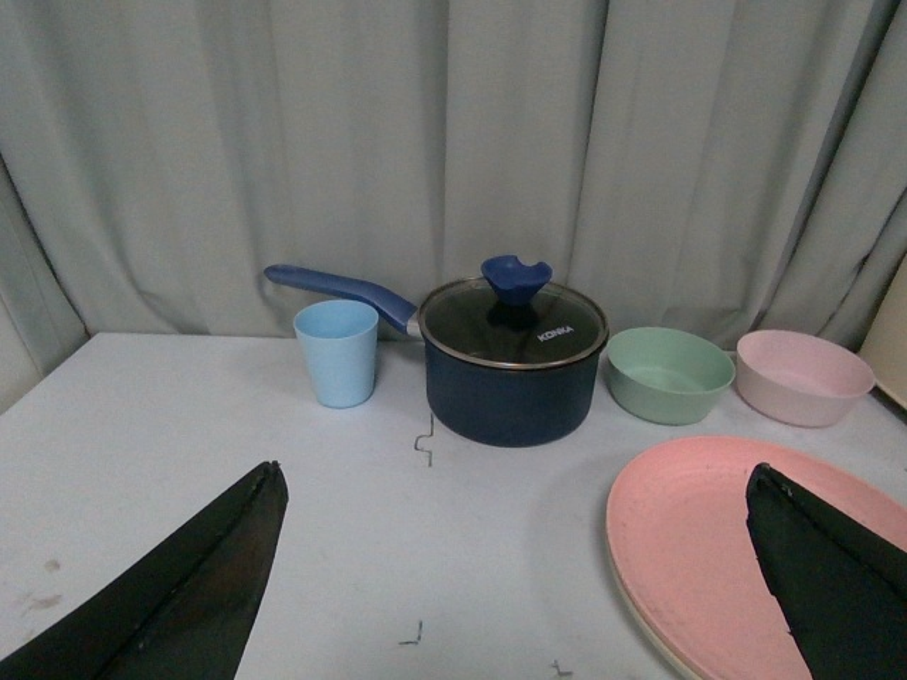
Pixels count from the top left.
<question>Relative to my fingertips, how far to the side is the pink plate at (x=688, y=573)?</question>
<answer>right 15.1 cm</answer>
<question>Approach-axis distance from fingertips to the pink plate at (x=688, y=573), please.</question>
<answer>about 17.6 cm</answer>
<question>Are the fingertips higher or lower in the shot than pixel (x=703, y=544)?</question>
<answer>higher</answer>
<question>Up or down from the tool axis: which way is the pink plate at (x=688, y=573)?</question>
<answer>down</answer>
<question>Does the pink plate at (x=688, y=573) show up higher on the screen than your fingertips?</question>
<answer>no</answer>
